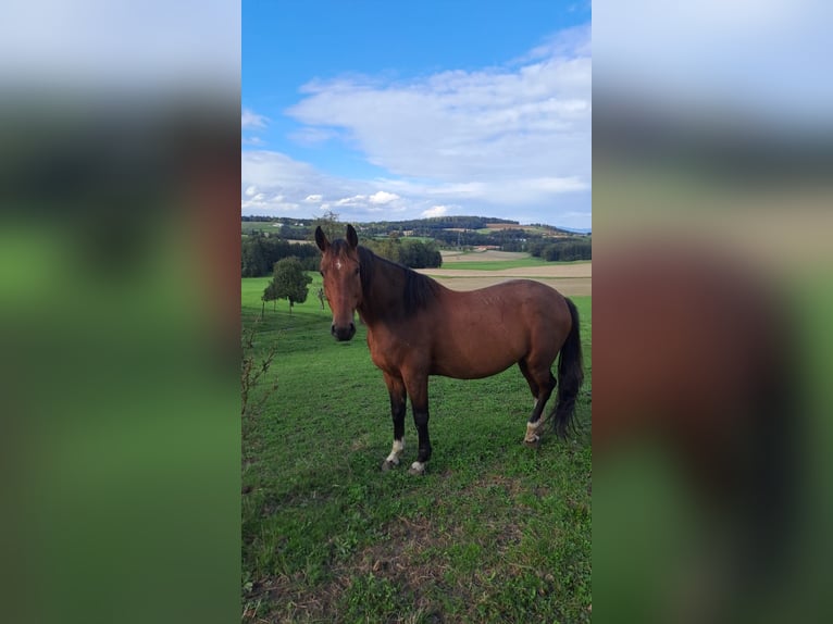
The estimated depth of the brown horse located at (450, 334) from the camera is 314.2 cm.
